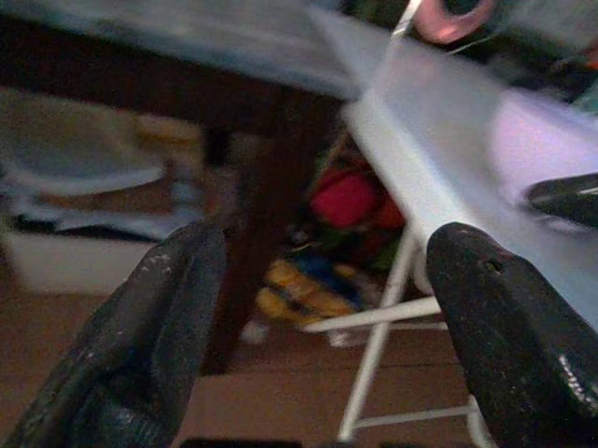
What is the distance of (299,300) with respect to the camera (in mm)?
868

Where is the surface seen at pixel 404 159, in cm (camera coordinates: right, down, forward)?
(8.4, -5.4, 31.6)

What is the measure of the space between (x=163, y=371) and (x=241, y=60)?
0.370m

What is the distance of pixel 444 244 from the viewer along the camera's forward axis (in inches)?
3.71

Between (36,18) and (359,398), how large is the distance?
0.714 meters

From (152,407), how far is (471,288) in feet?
0.212

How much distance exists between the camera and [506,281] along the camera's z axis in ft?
0.230

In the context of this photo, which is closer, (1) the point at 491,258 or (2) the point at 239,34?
(1) the point at 491,258

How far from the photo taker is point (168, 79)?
1.275ft

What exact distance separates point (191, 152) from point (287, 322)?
475 mm

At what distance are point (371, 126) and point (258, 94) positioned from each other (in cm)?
13.1

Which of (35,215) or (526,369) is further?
(35,215)

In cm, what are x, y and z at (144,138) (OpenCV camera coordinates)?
(-35.7, -19.2, 85.3)

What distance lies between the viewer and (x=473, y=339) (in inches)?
3.07

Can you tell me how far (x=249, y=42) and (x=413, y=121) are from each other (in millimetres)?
194

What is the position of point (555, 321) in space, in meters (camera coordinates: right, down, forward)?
(0.042, 0.016, 0.062)

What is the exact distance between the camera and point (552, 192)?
239 millimetres

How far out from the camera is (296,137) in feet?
1.458

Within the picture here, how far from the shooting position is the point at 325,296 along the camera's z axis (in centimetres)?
86.5

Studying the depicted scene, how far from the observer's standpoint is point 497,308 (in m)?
0.071

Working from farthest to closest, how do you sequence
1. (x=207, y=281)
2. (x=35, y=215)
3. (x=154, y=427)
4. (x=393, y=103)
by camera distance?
(x=35, y=215)
(x=393, y=103)
(x=207, y=281)
(x=154, y=427)

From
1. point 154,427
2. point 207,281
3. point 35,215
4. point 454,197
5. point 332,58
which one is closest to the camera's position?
point 154,427

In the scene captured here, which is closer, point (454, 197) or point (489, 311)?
point (489, 311)
